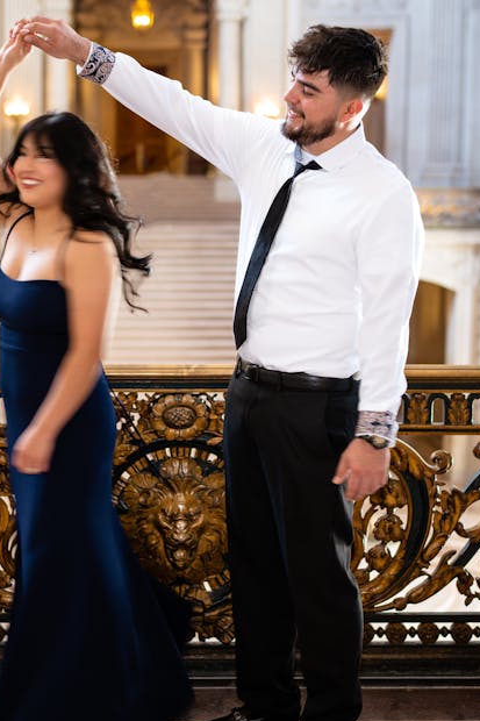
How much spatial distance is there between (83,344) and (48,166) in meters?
0.48

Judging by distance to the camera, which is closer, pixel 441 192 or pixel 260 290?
pixel 260 290

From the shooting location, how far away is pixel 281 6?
2356 centimetres

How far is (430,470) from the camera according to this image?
418 centimetres

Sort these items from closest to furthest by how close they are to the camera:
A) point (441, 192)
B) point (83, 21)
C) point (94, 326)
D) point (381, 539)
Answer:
point (94, 326) < point (381, 539) < point (441, 192) < point (83, 21)

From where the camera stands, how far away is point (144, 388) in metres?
4.10

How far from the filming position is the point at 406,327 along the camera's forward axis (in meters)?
3.34

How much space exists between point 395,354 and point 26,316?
3.16 feet

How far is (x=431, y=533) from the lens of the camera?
4.62 metres

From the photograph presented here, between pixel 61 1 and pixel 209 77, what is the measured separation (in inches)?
235

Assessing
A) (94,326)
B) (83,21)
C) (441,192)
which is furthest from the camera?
(83,21)

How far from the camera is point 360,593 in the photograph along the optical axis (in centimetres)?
417

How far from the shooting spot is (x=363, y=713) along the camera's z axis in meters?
4.02

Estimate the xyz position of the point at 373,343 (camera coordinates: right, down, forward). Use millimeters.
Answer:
(337, -43, 3232)

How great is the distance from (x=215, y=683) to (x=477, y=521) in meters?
10.2

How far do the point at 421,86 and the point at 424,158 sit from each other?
1355 millimetres

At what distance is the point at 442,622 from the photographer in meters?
4.32

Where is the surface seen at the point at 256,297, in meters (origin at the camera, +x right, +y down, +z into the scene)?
(0.04, -0.17, 3.47)

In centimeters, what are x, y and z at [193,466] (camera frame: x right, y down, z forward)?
(-15, 35, 418)

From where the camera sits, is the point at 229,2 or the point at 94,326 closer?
the point at 94,326

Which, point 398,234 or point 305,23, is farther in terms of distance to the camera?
point 305,23

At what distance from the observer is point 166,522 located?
4.11m

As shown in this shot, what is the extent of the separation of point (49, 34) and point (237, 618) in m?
1.76
